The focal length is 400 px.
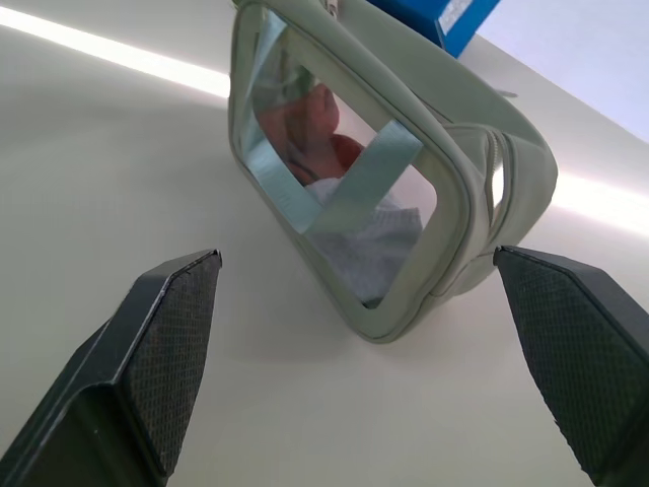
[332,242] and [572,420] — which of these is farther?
[332,242]

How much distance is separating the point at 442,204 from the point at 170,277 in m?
0.14

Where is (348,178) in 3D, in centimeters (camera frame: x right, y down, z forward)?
(1.5, -3.3, 20.6)

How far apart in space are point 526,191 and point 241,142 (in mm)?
188

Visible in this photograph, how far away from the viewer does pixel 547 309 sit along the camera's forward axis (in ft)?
0.26

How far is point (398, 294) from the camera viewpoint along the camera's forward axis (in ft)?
0.74

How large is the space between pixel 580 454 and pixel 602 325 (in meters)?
0.02

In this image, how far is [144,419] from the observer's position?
0.06 metres

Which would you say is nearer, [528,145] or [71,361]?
[71,361]

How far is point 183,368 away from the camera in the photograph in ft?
0.25

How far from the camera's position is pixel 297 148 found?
0.979ft

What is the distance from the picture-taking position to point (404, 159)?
18.2cm

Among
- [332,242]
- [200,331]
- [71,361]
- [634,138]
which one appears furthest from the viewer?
[634,138]

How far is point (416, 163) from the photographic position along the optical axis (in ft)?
0.60

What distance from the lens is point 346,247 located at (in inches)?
10.51

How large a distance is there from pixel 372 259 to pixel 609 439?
0.20 metres

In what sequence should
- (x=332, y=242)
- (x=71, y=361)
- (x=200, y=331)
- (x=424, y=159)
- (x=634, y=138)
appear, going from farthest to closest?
(x=634, y=138) → (x=332, y=242) → (x=424, y=159) → (x=200, y=331) → (x=71, y=361)

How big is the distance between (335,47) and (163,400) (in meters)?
0.17

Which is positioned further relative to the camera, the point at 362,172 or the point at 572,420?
the point at 362,172

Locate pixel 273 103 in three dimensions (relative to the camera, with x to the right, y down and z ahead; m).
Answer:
(-0.032, -0.098, 0.280)

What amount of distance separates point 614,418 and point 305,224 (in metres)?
0.19

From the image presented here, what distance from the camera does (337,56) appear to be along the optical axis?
182 mm

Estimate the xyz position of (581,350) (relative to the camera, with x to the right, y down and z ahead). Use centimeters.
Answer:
(4.6, 1.9, 6.9)
